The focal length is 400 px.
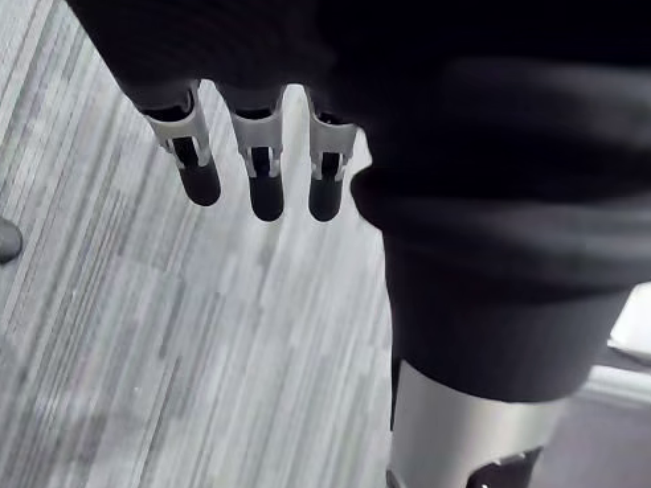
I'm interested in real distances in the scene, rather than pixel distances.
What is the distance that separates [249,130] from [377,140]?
90 millimetres

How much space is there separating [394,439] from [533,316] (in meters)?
0.046

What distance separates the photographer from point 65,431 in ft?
1.928

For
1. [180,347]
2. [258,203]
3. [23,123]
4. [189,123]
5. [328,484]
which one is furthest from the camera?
[328,484]

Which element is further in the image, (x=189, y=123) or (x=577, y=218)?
(x=189, y=123)

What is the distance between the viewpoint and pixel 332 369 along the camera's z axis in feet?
3.198

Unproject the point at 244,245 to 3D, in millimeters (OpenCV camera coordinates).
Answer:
(-153, 3, 769)

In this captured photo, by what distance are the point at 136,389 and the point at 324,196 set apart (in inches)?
24.38

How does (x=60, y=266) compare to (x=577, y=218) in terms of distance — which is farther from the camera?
(x=60, y=266)

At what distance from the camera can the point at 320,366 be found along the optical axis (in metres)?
0.943

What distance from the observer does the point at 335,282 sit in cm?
95.5

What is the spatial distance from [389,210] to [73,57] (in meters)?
0.658

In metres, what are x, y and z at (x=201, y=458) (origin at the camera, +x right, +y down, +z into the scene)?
(-0.232, 0.404, 0.743)

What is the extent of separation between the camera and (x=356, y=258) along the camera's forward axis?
0.998 m

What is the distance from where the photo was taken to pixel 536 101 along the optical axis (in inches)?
1.90

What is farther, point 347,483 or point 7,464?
point 347,483

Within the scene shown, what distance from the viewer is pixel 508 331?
62 millimetres

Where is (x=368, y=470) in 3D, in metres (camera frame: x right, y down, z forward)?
(0.126, 0.658, 1.121)

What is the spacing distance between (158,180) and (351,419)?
767mm

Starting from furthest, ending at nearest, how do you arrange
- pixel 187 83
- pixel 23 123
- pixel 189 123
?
pixel 23 123, pixel 189 123, pixel 187 83

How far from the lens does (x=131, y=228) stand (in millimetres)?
632

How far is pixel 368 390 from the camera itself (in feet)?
3.562

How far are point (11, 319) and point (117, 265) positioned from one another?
143 mm
